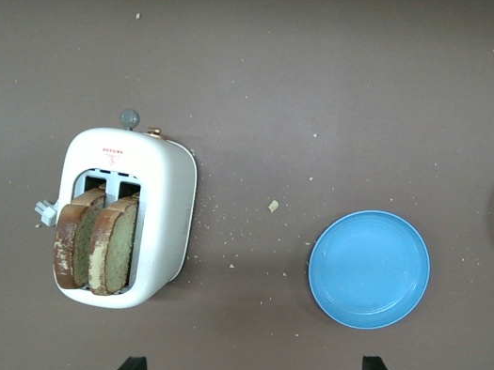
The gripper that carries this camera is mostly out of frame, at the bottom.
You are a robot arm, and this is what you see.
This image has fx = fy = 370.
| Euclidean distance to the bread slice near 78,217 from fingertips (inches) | 12.1 |
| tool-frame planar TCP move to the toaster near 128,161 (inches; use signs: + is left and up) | 6.6, 4.5 |
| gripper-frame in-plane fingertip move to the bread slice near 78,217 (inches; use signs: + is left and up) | 8.0, 2.1 |
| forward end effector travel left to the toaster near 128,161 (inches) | 10.8 |
